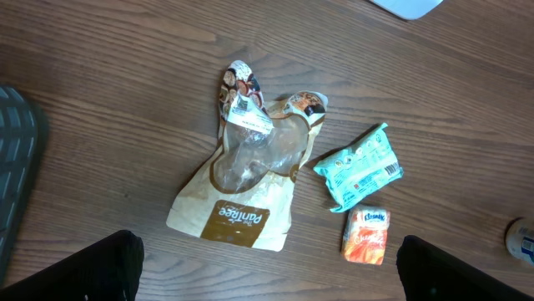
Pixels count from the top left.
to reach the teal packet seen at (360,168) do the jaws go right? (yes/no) yes
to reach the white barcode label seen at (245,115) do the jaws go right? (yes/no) no
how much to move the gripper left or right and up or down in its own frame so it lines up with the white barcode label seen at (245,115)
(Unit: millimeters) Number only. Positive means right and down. [-24, 22]
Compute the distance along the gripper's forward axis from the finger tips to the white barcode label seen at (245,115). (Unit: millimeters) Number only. 207
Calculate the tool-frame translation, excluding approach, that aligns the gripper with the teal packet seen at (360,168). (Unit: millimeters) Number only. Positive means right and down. [121, 103]
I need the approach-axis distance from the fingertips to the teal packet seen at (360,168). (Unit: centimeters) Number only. 23.6
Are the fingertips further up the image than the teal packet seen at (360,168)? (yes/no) no
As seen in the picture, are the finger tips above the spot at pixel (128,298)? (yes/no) yes
